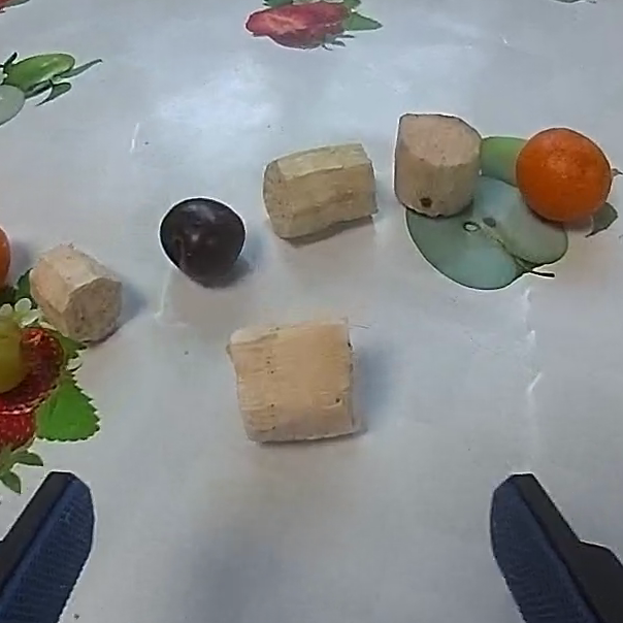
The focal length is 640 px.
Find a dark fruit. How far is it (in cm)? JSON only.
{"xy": [202, 233], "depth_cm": 20.1}
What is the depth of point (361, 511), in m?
0.163
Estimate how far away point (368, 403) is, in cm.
18.3
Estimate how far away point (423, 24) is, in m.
0.322
